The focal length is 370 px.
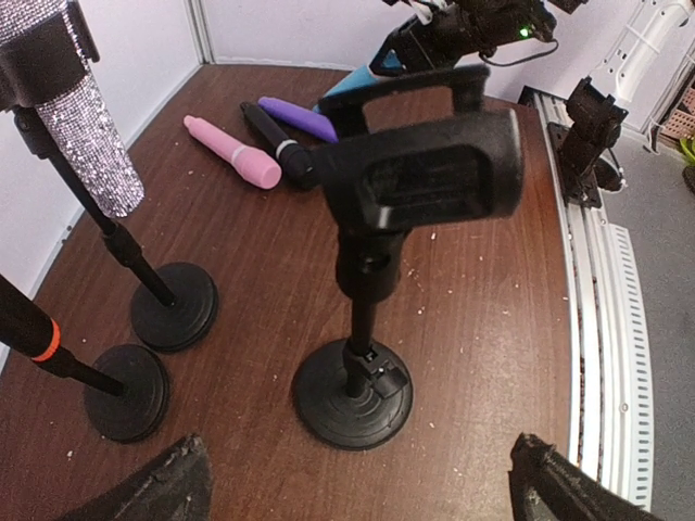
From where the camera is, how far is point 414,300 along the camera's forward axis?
398 millimetres

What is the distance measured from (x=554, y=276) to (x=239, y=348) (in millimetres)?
383

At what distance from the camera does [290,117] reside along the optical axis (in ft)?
1.708

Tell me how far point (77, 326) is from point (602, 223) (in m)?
0.740

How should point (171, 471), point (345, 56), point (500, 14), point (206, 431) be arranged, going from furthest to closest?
point (345, 56)
point (206, 431)
point (500, 14)
point (171, 471)

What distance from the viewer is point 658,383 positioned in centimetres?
34.0

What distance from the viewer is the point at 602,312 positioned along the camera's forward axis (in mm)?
391

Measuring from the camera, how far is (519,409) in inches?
13.24

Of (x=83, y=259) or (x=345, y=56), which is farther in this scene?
(x=345, y=56)

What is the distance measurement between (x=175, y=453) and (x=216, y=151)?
19.32 inches

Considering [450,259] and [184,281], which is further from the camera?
[450,259]

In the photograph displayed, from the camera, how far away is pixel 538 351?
368 millimetres

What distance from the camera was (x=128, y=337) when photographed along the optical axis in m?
0.363

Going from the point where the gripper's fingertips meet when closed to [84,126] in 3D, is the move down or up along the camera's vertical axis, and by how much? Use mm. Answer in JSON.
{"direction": "up", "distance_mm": 135}

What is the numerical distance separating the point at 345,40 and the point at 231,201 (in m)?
0.442

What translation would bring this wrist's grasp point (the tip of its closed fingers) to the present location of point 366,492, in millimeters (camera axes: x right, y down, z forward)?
(7, 150, 203)

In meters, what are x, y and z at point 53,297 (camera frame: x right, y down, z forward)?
(-0.416, 0.036, 0.382)

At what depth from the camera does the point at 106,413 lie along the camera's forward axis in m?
0.302

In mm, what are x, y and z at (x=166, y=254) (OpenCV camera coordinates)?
(-240, -22, 420)

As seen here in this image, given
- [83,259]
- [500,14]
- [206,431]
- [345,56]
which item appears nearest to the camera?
[500,14]

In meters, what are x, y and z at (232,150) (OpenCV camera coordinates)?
(-0.172, -0.168, 0.468)

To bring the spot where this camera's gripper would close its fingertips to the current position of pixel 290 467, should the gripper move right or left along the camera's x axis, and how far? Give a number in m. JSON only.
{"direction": "left", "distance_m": 0.064}

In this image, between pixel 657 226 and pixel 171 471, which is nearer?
pixel 171 471

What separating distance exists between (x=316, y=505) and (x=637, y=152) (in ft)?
2.659

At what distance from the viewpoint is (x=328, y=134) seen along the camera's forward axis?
1.625 ft

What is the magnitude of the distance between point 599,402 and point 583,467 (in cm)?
7.8

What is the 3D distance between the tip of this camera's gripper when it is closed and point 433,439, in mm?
264
